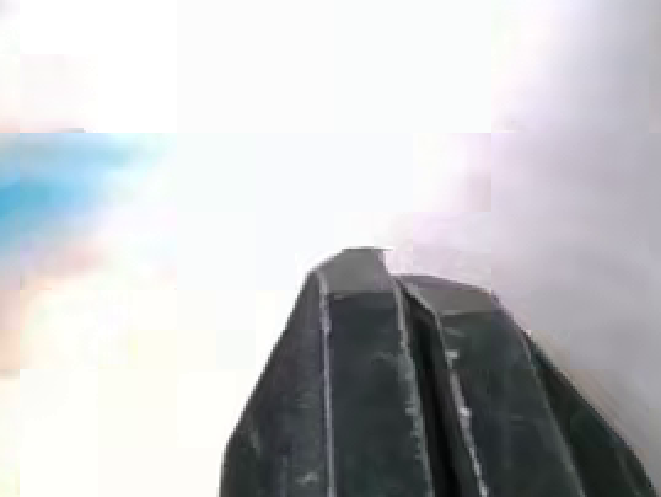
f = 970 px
In this picture, how far from the camera is point (534, 397)?
0.070 meters

From the camera, how far is point (396, 471)?
0.064 meters

Can you tell how far point (617, 471) is from the camera?
0.068 meters

